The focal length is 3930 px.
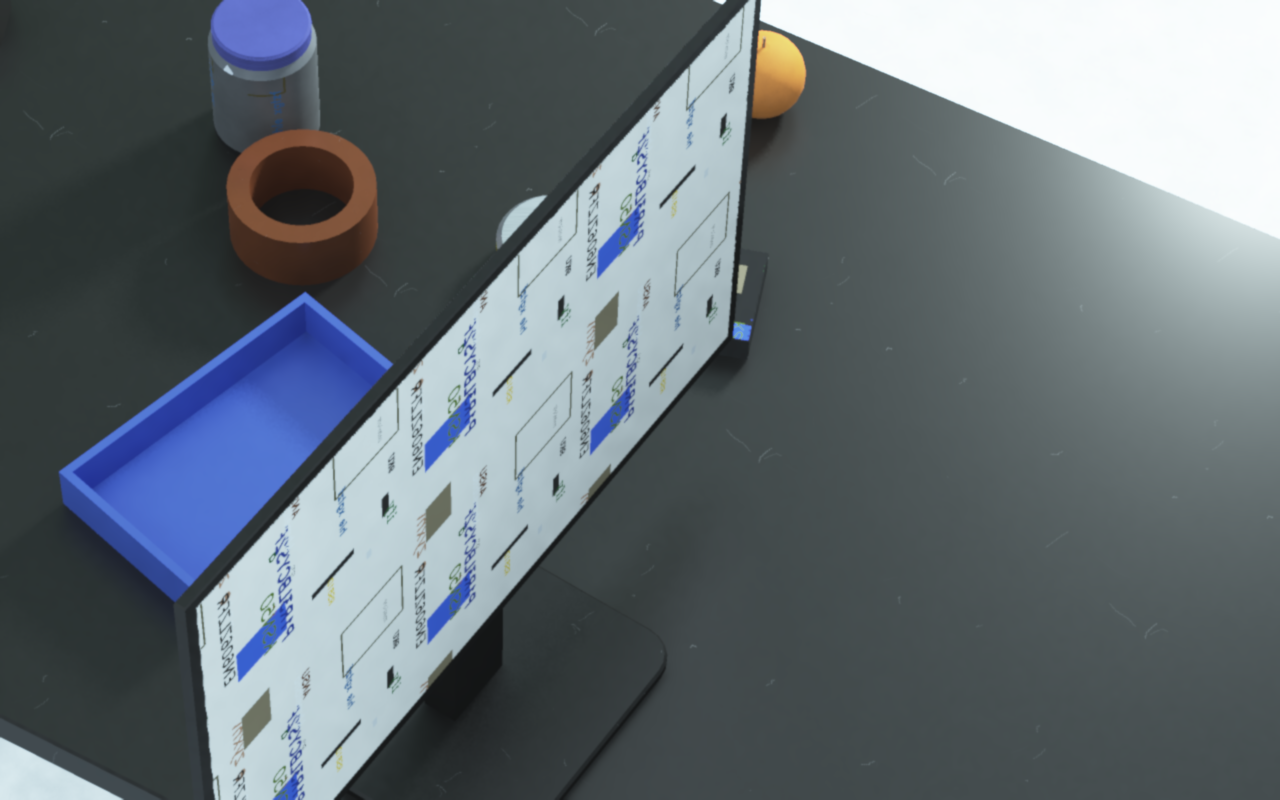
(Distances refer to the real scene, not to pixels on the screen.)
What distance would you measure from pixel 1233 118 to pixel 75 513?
5.754 ft

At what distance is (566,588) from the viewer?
2.69m

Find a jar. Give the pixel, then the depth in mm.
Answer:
(262, 70), 2844 mm

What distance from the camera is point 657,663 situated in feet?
8.71

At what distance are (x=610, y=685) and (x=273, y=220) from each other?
445 millimetres

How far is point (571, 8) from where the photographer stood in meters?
3.03

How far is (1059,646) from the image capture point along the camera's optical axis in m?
2.69

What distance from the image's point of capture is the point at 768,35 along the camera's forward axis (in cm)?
294.2

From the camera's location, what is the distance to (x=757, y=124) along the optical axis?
2.97 meters

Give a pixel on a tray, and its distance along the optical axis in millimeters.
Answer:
(221, 443), 2762 millimeters

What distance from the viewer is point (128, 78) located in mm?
2973

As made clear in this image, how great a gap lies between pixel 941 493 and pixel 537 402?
1.409ft

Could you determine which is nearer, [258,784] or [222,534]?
[258,784]

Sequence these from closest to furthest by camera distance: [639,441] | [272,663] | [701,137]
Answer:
[272,663]
[701,137]
[639,441]

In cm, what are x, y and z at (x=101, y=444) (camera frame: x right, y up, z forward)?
(-37.2, -3.1, 271.6)

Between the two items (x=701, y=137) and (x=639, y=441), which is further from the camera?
(x=639, y=441)

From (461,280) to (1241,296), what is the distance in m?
0.57

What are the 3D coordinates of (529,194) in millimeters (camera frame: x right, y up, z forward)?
(-82, 152, 2916)

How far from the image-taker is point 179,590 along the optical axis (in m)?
2.66
